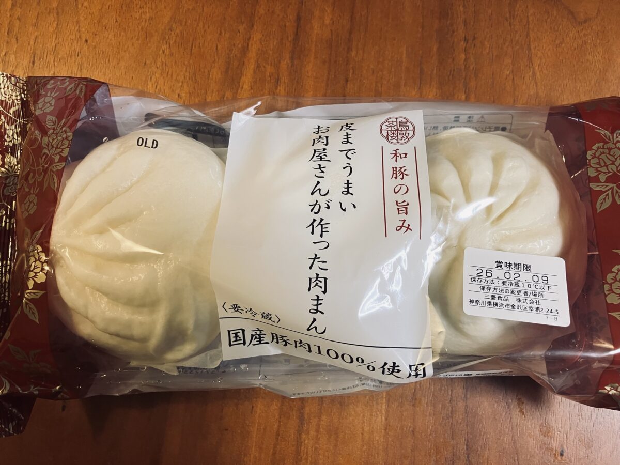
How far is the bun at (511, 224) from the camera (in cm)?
22.2
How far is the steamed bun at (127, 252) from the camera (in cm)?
22.2
